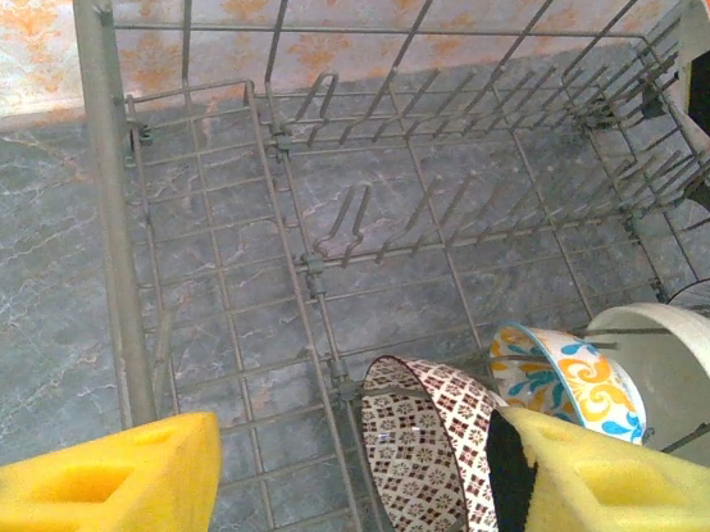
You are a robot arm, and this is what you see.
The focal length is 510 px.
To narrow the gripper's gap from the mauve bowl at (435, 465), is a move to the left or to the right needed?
Right.
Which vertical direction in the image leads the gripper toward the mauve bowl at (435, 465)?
Down.
